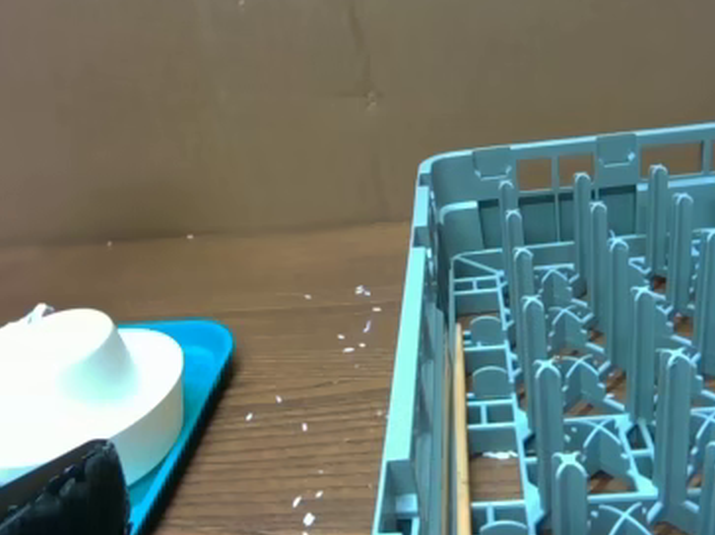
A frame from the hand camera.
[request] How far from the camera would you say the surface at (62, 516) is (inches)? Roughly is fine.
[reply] 3 inches
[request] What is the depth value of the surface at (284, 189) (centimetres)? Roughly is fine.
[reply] 66 centimetres
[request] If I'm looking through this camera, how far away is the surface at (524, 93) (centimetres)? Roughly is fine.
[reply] 55 centimetres
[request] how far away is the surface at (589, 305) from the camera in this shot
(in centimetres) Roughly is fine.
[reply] 44 centimetres
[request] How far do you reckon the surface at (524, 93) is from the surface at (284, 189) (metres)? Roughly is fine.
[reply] 0.26 metres
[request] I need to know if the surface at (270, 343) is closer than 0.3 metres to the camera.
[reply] No
